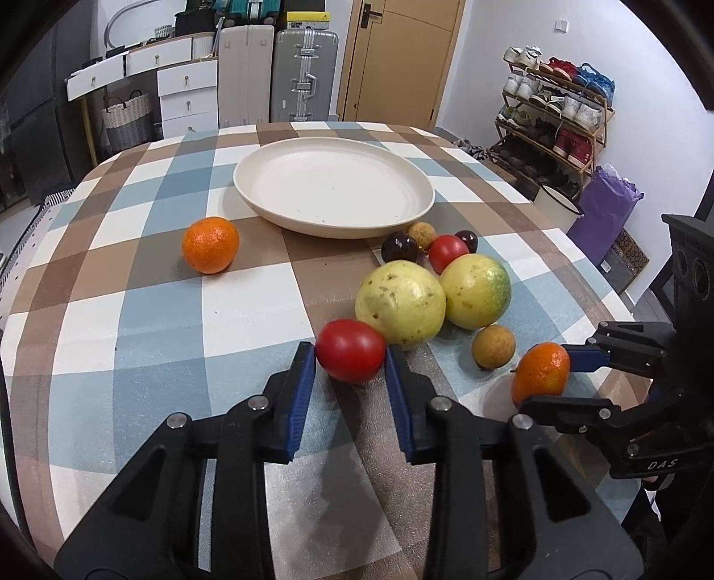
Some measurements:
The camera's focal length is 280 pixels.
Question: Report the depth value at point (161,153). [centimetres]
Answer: I'd say 37.8 centimetres.

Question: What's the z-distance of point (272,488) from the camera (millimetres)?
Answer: It's roughly 116 millimetres from the lens.

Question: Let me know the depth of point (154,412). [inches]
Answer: It's about 5.1 inches away.

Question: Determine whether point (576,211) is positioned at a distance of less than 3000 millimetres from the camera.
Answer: Yes.

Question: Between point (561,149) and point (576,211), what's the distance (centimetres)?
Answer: I get 44.2 centimetres.

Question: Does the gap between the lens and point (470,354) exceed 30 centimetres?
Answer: No.

